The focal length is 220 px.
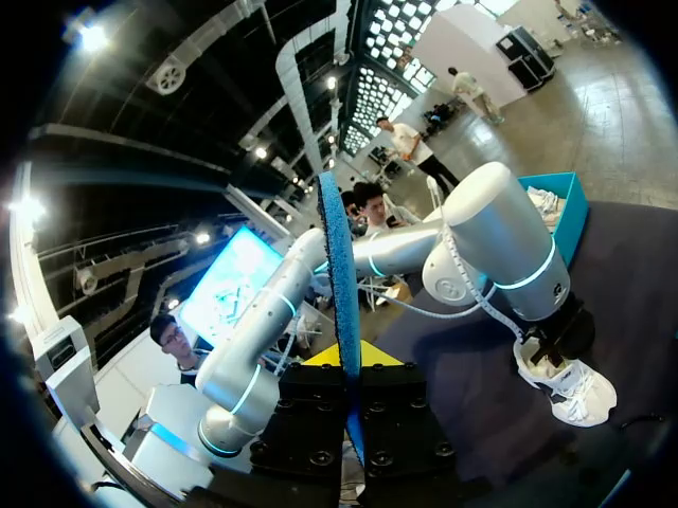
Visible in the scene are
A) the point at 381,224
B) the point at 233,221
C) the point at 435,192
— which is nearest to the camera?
the point at 381,224

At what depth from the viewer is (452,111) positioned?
18.127 feet

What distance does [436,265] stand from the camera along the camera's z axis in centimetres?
28.4

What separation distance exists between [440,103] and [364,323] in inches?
274.30

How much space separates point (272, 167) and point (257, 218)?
213.3cm

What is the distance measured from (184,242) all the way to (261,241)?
20.255 feet

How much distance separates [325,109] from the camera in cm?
659.5

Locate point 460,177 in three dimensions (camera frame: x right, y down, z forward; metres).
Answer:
(1.880, -1.469, 3.437)

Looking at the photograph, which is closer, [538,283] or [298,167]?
[538,283]

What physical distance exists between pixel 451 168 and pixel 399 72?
14.846ft

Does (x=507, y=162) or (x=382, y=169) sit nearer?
(x=507, y=162)

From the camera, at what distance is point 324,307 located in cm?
501.2

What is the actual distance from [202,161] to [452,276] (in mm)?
6653

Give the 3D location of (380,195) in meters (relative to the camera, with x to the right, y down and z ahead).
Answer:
(0.197, -0.476, 1.580)

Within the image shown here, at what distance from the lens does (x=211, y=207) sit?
6179 millimetres

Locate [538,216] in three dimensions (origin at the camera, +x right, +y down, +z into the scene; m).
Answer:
(0.196, -0.047, 0.173)

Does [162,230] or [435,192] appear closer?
[435,192]

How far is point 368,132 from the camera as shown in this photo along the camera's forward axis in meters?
7.287

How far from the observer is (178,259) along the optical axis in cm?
566.0

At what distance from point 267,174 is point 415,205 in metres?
5.719

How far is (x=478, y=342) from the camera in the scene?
0.540 meters

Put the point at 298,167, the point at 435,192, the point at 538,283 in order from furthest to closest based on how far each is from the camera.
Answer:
the point at 298,167 > the point at 435,192 > the point at 538,283

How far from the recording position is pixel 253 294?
174.9 centimetres
